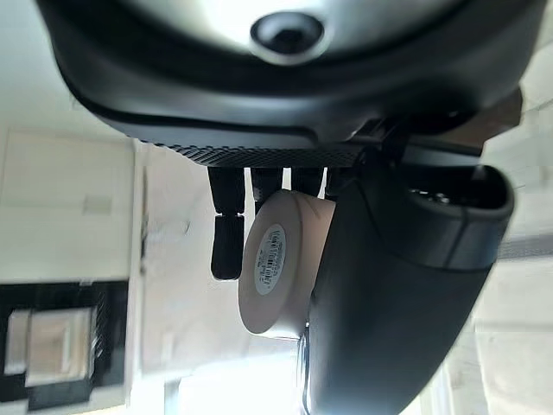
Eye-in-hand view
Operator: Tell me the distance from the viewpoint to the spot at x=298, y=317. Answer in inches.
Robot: Estimated at 3.9 in.
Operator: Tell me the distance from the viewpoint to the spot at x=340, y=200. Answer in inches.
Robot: Estimated at 2.7 in.
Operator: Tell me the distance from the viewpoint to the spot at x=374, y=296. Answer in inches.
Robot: Estimated at 2.4 in.
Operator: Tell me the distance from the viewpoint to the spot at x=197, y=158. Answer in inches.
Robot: Estimated at 3.6 in.
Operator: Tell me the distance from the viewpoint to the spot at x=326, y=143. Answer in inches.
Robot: Estimated at 2.5 in.
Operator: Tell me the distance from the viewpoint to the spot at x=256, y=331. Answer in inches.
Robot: Estimated at 4.3 in.
